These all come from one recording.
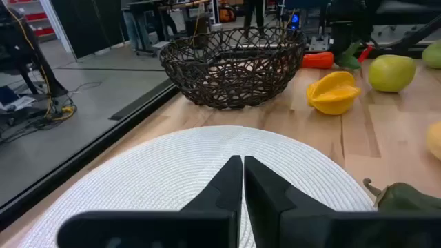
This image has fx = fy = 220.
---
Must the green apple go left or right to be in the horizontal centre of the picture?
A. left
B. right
A
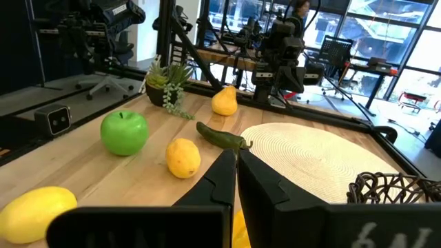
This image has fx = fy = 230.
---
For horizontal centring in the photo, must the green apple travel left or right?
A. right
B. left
A
